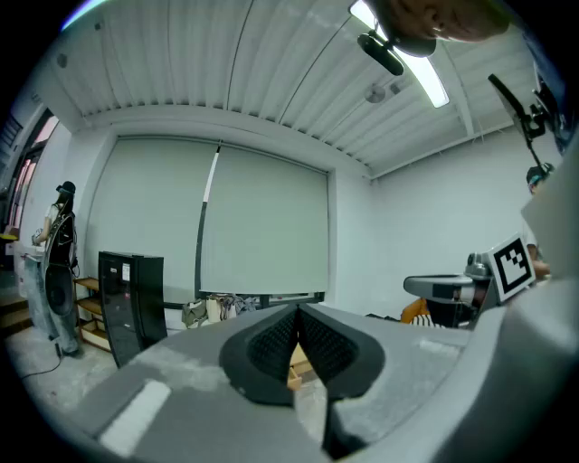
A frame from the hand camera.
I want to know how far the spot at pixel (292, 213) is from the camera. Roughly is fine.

I'd estimate 181 centimetres.

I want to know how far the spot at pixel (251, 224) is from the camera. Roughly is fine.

I'd estimate 160 centimetres.

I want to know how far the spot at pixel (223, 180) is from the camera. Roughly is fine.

I'd estimate 151 centimetres.

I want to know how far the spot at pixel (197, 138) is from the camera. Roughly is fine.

I'd estimate 136 centimetres.

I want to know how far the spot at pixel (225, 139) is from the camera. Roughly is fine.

I'd estimate 148 centimetres.

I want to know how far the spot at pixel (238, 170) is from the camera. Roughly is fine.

I'd estimate 158 centimetres.

